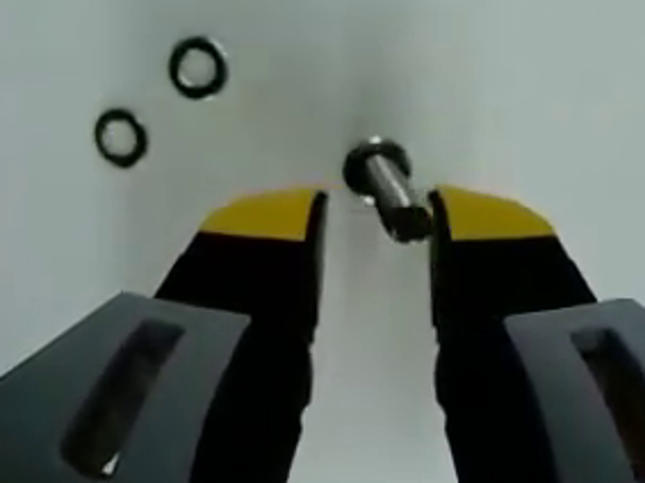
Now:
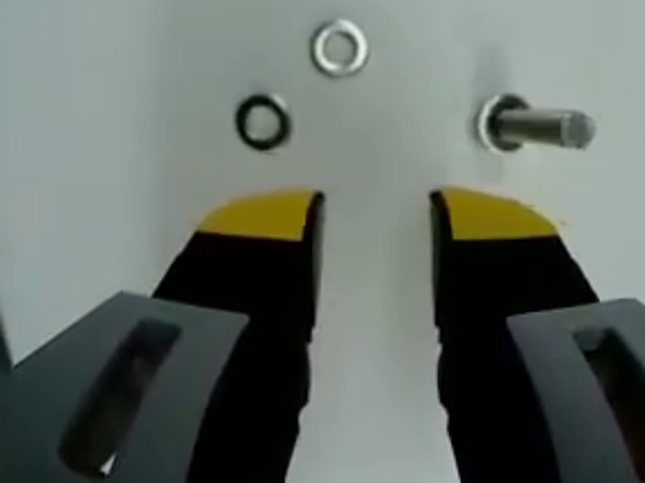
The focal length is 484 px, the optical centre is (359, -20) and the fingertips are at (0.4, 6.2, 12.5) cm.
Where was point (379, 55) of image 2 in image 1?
[244, 75]
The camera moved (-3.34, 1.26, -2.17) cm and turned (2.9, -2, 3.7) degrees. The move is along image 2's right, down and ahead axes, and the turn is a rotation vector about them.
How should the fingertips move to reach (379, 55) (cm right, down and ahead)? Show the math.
In image 1: (244, 75)
Lens distortion: small
Without the rotation = (244, 75) rotated by (-2.9, 2, -3.7) degrees = (268, 107)
Disparity in x = 268 - 379 = -111 px
Pixels from centre = 268 - 359 = -91 px
Depth = (focal length · move right - pixels from centre · move ahead) / disparity = (484 · (-3.34) - (-91) · (-2.17)) / (-111) = (-1616.56 - 197.47) / (-111) = -1814.03 / (-111) = 16.3 cm
Right of the camera = (x - centre x) · depth / focal length = (379 - 359) · 16.3 / 484 = 0.7 cm
Down from the camera = (y - centre y) · depth / focal length = (55 - (-20)) · 16.3 / 484 = 2.5 cm
Offset = (right, down, depth) - fingertips = (0.7, 2.5, 16.3) - (0.4, 6.2, 12.5) = (0.3, -3.7, 3.8) cm
Between the fingers? no
